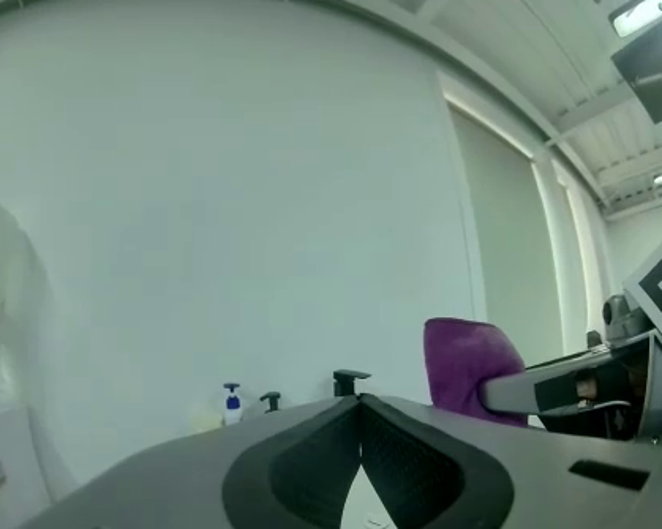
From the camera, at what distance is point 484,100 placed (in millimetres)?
1485

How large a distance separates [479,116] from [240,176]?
2077 mm

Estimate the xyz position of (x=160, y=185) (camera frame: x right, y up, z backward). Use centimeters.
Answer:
(-47.8, 22.3, -58.2)

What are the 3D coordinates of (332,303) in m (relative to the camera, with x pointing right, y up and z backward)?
(0.004, -0.115, -0.686)

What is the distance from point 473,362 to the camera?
161 millimetres

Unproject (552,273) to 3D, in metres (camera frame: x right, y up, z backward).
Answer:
(2.095, -0.072, -1.743)

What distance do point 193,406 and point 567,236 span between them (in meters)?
3.352

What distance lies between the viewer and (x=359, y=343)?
2.262 ft

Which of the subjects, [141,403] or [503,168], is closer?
[141,403]

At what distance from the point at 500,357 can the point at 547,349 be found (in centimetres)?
226.4

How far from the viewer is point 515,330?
133.0 cm

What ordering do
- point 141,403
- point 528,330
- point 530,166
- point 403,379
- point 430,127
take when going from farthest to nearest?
point 530,166, point 528,330, point 430,127, point 403,379, point 141,403

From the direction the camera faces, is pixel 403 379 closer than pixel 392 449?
No

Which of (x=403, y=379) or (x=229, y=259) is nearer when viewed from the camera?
(x=229, y=259)

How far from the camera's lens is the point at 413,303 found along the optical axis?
792mm

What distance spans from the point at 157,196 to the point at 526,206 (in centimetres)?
254.3

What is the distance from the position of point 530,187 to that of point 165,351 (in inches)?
114.07

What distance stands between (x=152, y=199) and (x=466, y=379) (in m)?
0.772

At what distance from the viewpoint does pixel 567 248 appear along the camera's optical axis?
1.911 meters

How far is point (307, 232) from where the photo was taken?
0.706m

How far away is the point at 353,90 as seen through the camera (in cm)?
92.3

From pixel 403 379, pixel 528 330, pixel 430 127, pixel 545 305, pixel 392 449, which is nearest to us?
pixel 392 449

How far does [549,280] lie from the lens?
1.684m
